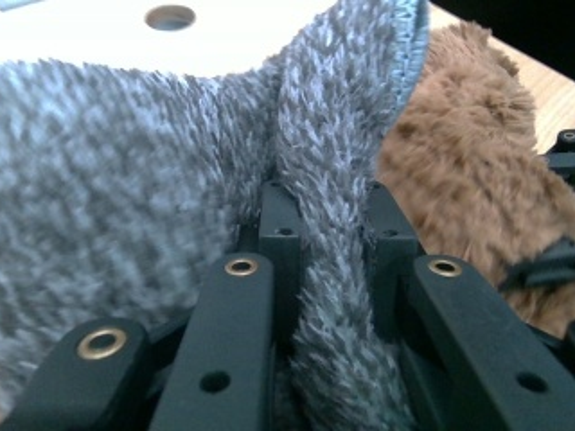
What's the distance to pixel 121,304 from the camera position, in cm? Its depth is about 10.0 cm.
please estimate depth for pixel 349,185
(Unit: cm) Around 9.3 cm.
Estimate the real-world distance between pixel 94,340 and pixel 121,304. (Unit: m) It's about 0.040 m.
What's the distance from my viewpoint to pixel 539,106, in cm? 34.0 cm or so.
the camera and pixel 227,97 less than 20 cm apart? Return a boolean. true
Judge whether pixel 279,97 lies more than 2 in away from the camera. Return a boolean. true
